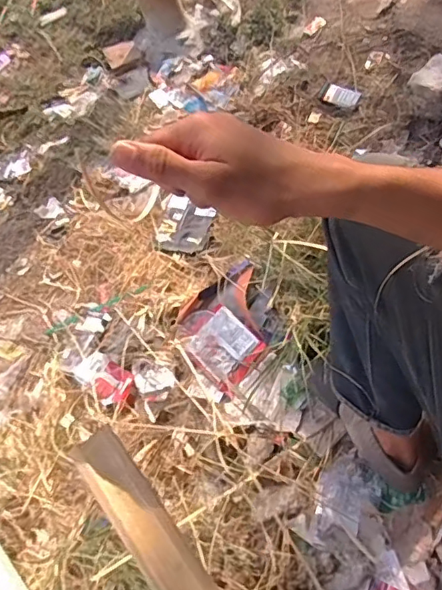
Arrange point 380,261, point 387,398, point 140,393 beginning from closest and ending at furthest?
point 380,261 < point 387,398 < point 140,393

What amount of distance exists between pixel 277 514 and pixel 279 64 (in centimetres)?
104.7

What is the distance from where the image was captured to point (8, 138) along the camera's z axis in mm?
1424

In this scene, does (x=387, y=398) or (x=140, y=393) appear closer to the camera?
(x=387, y=398)

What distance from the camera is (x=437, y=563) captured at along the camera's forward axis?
734mm

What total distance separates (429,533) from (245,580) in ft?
0.90

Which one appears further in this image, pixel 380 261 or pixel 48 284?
pixel 48 284

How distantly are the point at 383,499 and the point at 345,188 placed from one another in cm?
63.5

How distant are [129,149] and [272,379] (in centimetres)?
66.1

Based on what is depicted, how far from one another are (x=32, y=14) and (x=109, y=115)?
22.53 inches

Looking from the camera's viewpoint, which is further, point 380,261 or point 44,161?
point 44,161

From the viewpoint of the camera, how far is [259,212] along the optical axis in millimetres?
331

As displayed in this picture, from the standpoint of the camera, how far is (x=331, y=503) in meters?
0.82

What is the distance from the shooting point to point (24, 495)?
932mm

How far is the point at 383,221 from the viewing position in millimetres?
359

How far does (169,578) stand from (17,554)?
641 millimetres

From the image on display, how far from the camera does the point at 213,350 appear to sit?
3.241 feet

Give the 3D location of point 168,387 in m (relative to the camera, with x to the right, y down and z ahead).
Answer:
(-0.080, 0.156, 0.949)

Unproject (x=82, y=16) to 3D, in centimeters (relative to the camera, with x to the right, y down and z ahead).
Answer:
(-39.3, -82.5, 158.7)

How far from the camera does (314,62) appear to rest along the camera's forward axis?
1286mm

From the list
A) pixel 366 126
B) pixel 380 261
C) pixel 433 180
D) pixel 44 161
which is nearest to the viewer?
pixel 433 180

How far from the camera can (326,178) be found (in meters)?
0.33

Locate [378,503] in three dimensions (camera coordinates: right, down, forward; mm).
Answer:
(246, 318, 794)
